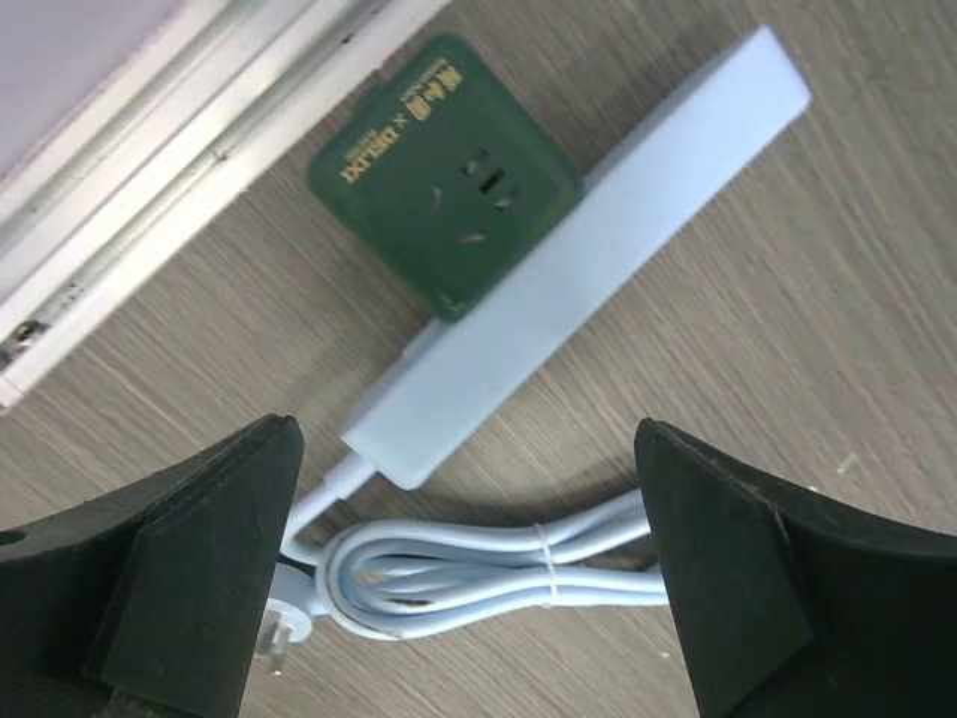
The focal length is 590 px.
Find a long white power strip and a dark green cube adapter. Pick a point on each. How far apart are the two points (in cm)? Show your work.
Long white power strip: pixel (453, 575), depth ≈ 22.0 cm
Dark green cube adapter: pixel (446, 178), depth ≈ 15.6 cm
Difference across the image ≈ 12.9 cm
Depth difference = 22.0 - 15.6 = 6.4 cm
Distance = √(difference across the image² + depth difference²) = √(12.9² + 6.4²) = 14.4 cm
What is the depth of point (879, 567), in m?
0.062
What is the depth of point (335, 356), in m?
0.224
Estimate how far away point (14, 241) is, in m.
0.207
